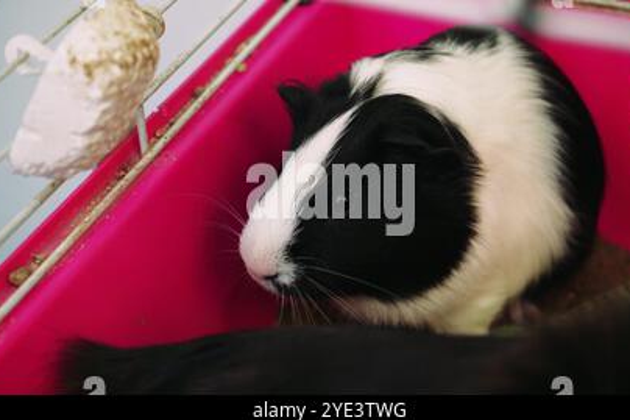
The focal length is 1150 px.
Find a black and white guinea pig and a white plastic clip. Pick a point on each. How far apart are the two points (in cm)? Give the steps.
Black and white guinea pig: pixel (459, 195), depth ≈ 52.9 cm
White plastic clip: pixel (30, 50), depth ≈ 44.1 cm
Difference in the image plane ≈ 18.3 cm
Depth difference = 52.9 - 44.1 = 8.8 cm
Distance = sqrt(difference in the image plane^2 + depth difference^2) = sqrt(18.3^2 + 8.8^2) = 20.3 cm
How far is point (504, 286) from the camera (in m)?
0.577
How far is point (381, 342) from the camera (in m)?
0.421
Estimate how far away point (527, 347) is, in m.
0.391
